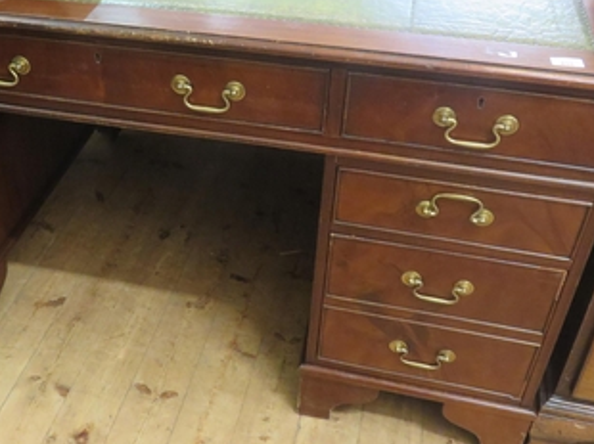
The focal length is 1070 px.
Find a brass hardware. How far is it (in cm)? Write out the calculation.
Pixel: (451, 123)
Edges: (432, 121), (514, 133)
Size in the image = sqrt((514 - 432)**2 + (133 - 121)**2) = 83 px
Physical size ~ 12.2 cm
Depth = focal length * physical size / size in the image = 1070 * 12.2 / 83 = 157.3 cm
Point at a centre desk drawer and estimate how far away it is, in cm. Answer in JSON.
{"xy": [121, 79], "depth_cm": 168.6}
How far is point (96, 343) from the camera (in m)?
2.206
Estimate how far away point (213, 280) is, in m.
2.360
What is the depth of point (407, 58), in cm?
153.2
